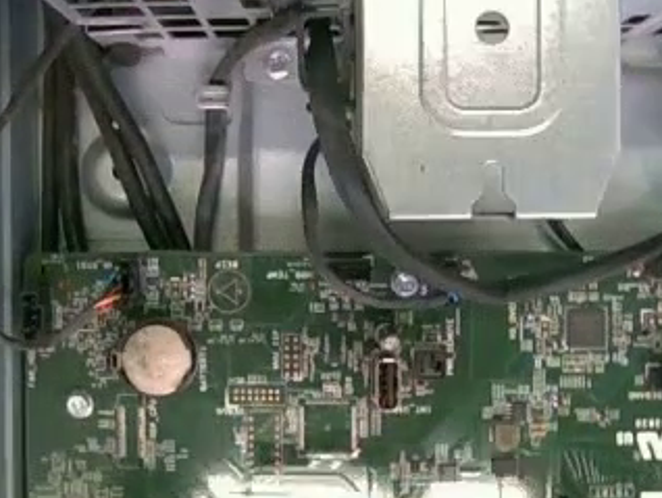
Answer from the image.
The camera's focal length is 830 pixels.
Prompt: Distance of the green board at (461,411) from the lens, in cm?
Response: Close to 23.9 cm.

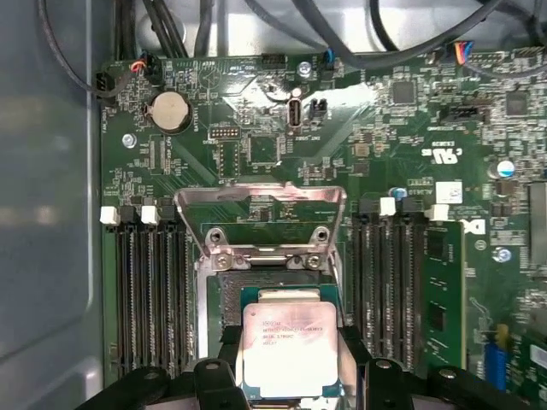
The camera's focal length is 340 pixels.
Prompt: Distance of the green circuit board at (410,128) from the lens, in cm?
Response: Close to 17.6 cm.

